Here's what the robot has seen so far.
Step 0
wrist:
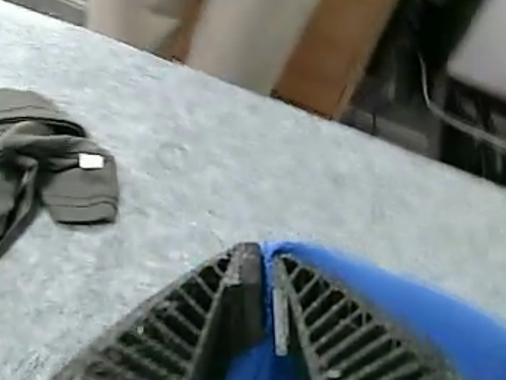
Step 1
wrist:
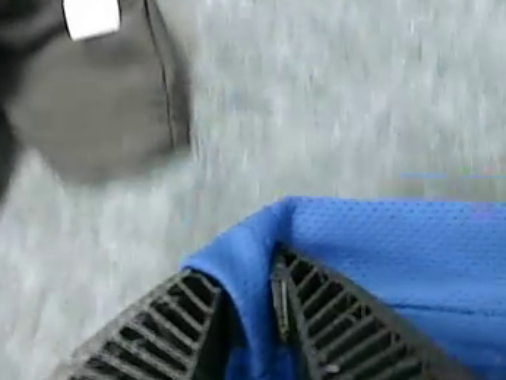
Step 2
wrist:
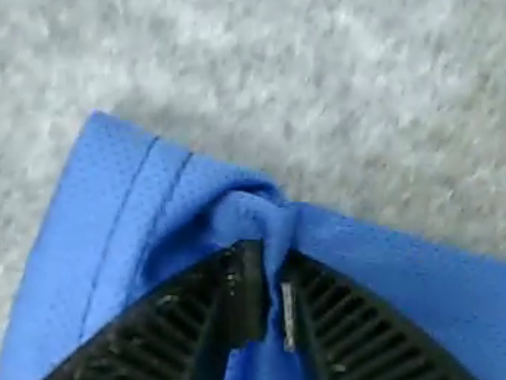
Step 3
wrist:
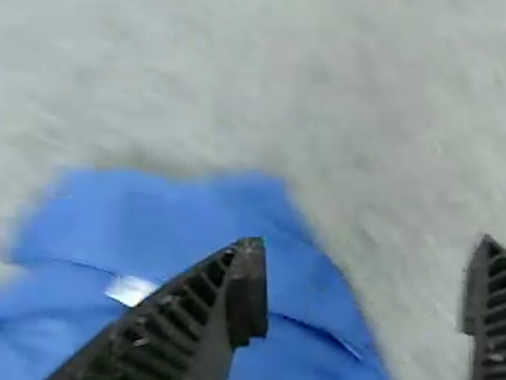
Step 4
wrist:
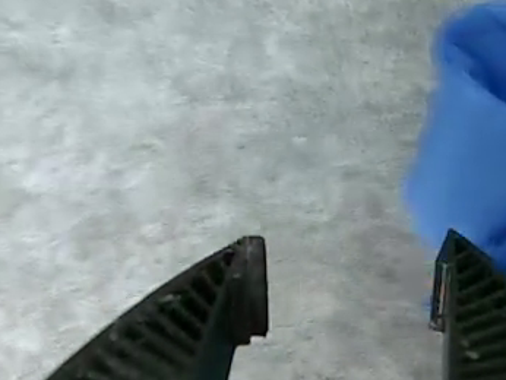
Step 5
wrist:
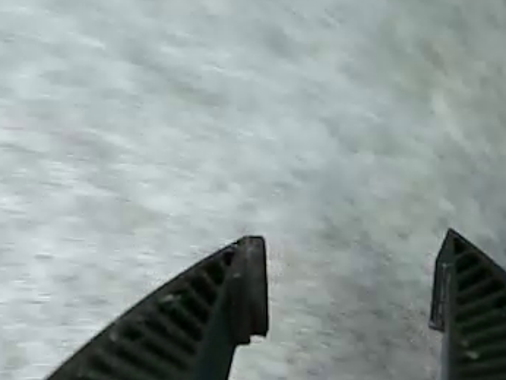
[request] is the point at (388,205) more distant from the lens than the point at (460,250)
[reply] Yes
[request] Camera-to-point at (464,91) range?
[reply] ~7 inches
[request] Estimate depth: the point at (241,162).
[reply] ~7 inches
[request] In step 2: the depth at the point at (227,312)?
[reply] ~5 inches
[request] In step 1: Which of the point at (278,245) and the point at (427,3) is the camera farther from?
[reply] The point at (427,3)
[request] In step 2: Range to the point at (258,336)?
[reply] ~5 inches
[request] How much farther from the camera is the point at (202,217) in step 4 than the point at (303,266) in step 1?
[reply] 3 inches
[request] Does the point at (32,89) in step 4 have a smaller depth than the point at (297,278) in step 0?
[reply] No
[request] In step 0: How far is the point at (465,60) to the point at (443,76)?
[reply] ~3 inches
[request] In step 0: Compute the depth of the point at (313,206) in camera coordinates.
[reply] ~22 inches
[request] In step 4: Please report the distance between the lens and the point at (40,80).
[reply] ~7 inches
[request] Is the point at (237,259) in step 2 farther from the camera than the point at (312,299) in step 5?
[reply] No
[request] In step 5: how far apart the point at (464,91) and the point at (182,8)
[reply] ~3 inches
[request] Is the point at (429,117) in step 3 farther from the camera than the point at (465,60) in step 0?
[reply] No
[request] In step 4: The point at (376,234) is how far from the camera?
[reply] ~8 inches
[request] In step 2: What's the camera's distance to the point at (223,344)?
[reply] ~5 inches
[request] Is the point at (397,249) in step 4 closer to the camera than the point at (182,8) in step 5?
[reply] No
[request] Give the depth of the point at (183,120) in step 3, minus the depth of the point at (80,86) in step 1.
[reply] 7 inches
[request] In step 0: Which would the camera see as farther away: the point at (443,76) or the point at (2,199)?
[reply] The point at (443,76)
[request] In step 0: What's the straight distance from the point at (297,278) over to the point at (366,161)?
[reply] ~20 inches
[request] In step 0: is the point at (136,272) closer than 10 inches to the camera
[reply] No
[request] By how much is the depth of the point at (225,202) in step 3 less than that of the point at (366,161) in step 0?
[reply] 11 inches
